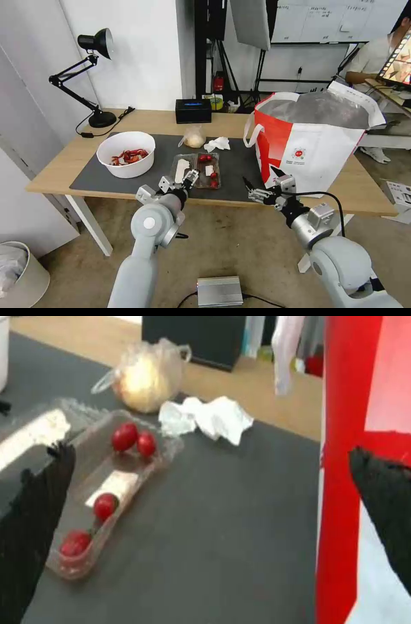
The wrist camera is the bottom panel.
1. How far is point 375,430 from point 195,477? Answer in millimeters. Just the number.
248
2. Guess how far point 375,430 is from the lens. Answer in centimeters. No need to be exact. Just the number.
17
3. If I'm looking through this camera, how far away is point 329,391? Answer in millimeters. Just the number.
223
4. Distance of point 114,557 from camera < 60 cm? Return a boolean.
true
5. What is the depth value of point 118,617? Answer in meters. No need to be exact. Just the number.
0.26
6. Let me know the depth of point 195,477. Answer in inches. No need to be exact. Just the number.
16
